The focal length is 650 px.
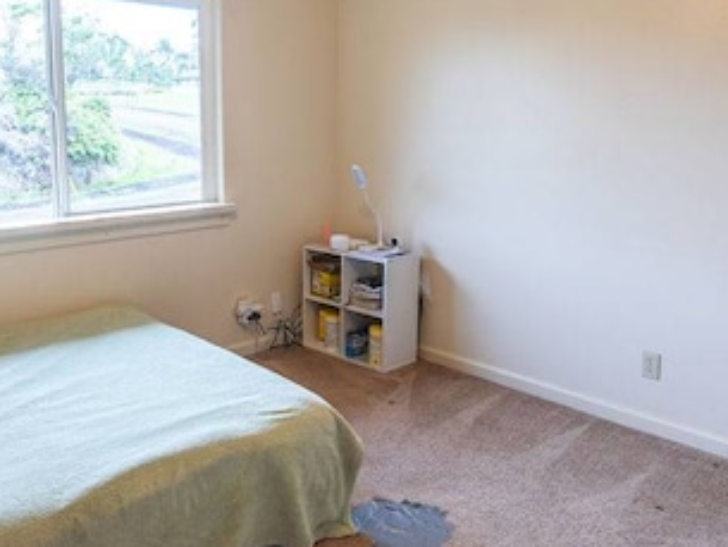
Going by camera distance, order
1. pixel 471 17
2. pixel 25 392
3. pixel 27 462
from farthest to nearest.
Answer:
1. pixel 471 17
2. pixel 25 392
3. pixel 27 462

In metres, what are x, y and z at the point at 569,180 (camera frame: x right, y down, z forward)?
(0.88, -0.44, 3.15)

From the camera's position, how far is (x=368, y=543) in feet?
7.24

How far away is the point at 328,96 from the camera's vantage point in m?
3.85

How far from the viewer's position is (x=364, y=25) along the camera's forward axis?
368 centimetres

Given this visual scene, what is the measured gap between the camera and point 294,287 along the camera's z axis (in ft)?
12.8

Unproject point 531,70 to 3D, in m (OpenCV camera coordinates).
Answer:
(0.74, -0.95, 3.14)

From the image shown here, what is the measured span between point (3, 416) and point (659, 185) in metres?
2.61

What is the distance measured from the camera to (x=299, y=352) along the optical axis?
3796mm

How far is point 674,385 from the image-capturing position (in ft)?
9.93

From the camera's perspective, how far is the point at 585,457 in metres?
2.87

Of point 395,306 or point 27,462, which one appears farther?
point 395,306

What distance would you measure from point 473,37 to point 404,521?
2236mm

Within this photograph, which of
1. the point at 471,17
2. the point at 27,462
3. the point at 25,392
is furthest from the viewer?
the point at 471,17

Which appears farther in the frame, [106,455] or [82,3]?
[82,3]

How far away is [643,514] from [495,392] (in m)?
1.00

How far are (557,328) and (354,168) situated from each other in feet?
4.18

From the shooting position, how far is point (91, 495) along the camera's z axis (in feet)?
5.09

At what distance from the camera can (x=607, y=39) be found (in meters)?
2.92

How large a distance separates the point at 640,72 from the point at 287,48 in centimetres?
173

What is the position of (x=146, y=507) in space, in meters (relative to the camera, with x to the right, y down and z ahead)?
(-0.56, 0.58, 1.64)

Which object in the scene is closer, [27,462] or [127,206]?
[27,462]

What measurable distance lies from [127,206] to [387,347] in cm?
153
